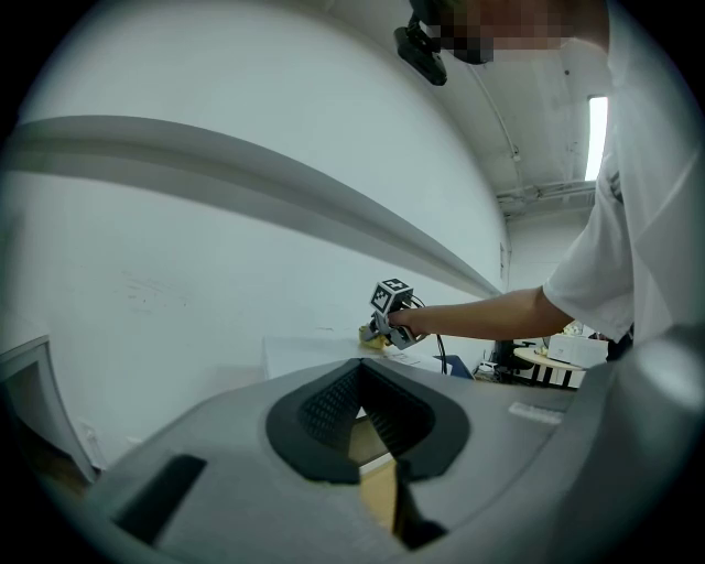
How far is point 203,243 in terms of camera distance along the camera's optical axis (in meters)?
0.41

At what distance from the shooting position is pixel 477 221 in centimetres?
133.1

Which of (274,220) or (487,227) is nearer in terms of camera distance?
(274,220)

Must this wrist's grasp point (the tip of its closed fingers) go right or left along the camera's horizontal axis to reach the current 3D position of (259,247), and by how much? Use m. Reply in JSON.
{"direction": "left", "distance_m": 0.326}

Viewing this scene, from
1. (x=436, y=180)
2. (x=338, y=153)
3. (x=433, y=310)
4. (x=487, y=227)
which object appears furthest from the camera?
(x=487, y=227)

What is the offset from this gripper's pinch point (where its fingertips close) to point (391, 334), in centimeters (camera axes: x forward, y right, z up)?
(27.5, 8.2, -7.5)

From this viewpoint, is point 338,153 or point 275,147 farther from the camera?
point 338,153

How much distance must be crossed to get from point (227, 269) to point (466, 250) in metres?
1.44

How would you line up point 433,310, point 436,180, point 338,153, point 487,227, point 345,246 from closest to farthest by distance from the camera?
point 433,310 → point 338,153 → point 345,246 → point 436,180 → point 487,227

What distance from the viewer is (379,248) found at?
805 mm

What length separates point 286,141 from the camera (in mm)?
388

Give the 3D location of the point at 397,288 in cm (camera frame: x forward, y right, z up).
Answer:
(37.4, 9.8, -1.5)

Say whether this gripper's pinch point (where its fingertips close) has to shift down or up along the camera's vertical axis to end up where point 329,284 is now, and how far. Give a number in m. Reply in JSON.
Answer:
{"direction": "up", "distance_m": 0.040}

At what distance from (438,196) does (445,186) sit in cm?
17.7

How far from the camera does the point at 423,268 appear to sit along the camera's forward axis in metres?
1.02

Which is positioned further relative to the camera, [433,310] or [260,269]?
[260,269]

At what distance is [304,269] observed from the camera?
1.962ft

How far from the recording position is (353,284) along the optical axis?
0.72 m

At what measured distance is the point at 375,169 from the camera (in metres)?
0.59

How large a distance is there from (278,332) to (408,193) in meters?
0.80

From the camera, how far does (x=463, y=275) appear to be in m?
1.41

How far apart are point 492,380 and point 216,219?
2954 millimetres

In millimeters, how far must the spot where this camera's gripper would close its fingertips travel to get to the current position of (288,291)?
516

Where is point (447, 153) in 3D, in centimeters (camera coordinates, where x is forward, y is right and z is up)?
(103.4, 74.9, 102.7)

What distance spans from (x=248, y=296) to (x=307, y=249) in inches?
10.58

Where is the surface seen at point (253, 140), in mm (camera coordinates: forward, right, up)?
(335, -278, 391)

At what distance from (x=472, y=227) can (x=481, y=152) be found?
1.39 meters
